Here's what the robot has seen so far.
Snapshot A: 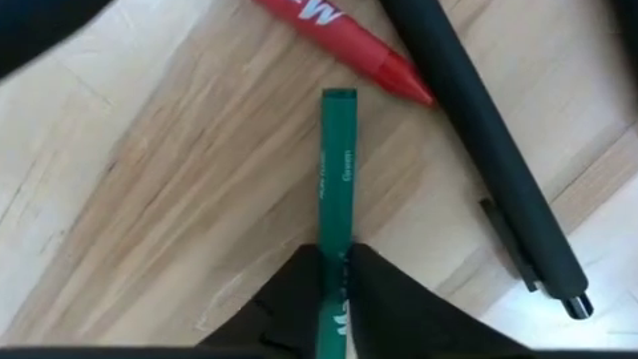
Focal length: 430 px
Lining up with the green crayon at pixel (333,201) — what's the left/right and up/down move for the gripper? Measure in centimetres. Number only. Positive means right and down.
[-0.2, -2.0]

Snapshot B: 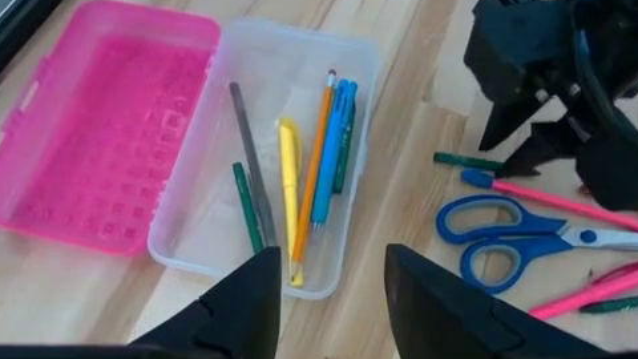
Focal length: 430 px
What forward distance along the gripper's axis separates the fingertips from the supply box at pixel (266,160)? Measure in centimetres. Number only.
24.2

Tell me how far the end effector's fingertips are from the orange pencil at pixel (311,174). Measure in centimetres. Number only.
22.8

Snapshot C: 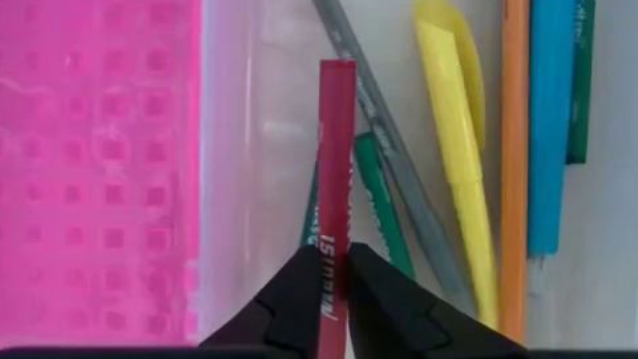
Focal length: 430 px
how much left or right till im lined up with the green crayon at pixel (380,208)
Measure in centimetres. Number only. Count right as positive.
1.8

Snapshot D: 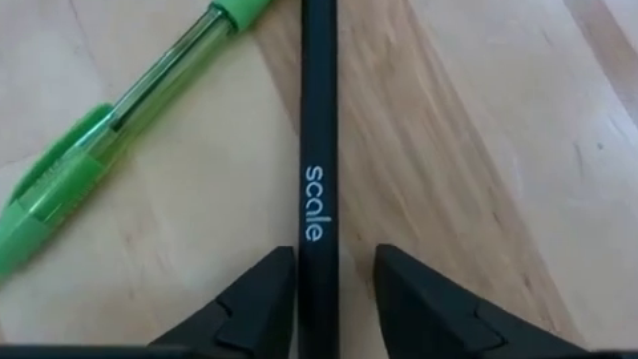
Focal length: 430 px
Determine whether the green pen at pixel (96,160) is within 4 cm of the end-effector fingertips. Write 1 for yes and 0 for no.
0

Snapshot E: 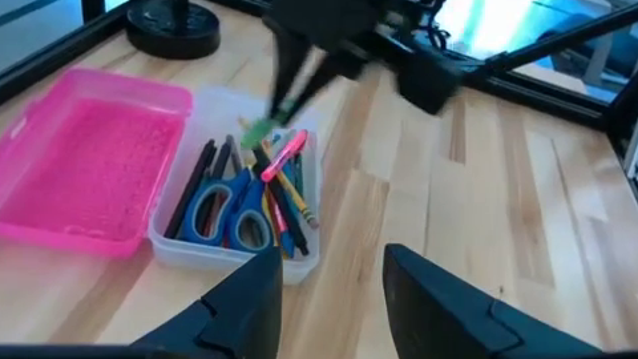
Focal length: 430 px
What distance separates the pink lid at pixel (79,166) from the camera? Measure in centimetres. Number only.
39.1

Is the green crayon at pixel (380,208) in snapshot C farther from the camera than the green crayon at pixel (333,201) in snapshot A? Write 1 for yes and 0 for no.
1

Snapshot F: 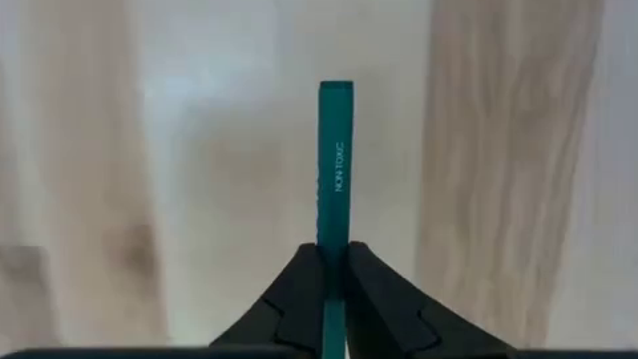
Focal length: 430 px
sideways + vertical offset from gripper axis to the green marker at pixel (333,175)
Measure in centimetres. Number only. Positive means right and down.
[-0.2, -2.7]

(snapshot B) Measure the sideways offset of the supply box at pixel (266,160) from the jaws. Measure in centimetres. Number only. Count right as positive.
-3.6

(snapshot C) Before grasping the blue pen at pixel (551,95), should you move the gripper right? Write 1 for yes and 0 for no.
1

